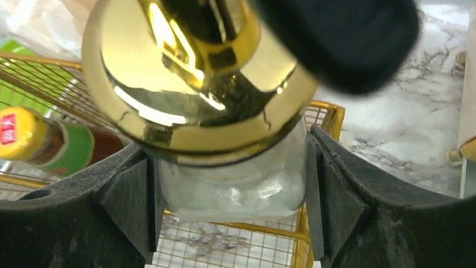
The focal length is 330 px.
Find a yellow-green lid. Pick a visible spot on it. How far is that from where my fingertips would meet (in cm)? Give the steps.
Where the fingertips would meet: pixel (239, 133), depth: about 14.9 cm
Yellow-green lid: pixel (17, 130), depth: about 19.3 cm
Ahead = object depth - fingertip depth = 19.3 - 14.9 = 4.4 cm
Right of the fingertips: about -13.4 cm
Down from the fingertips: about 0.4 cm
Total distance = sqrt(ahead^2 + right^2 + down^2) = sqrt(4.4^2 + (-13.4)^2 + 0.4^2) = 14.1 cm
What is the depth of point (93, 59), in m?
0.08
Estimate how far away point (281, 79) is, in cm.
7.9
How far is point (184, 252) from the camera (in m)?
0.37
